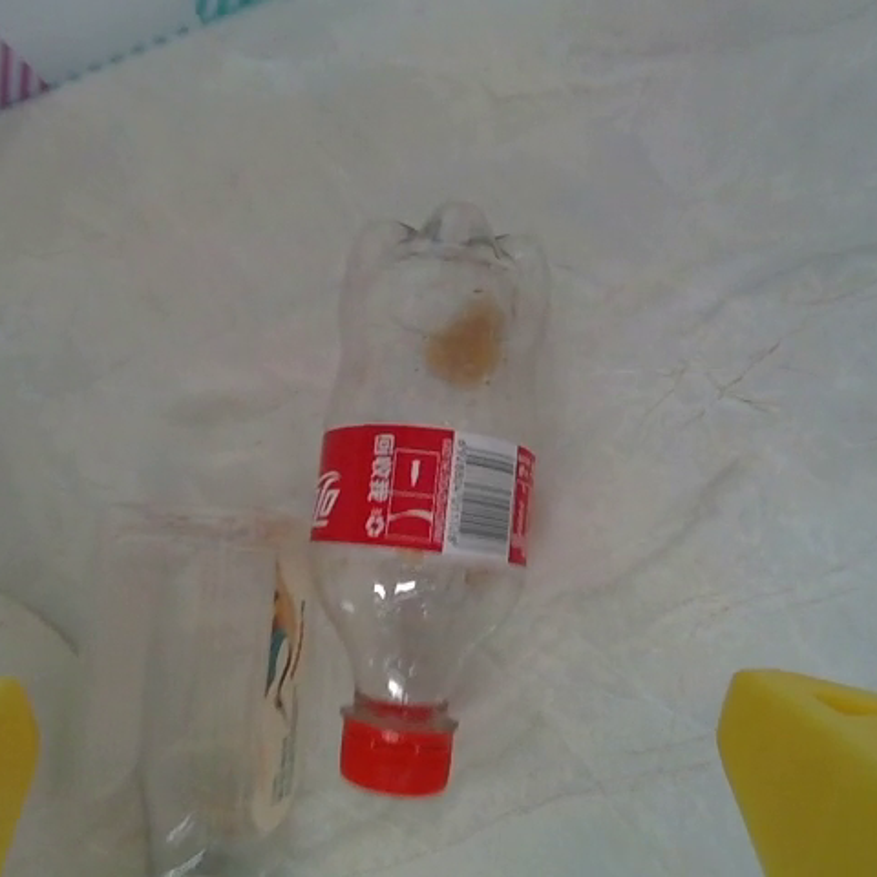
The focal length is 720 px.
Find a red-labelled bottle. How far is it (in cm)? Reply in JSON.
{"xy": [422, 549], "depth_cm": 17.8}
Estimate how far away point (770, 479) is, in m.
0.210
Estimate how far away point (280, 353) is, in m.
0.272
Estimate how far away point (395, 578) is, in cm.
18.5
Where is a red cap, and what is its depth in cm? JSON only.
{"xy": [399, 753], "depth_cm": 18.5}
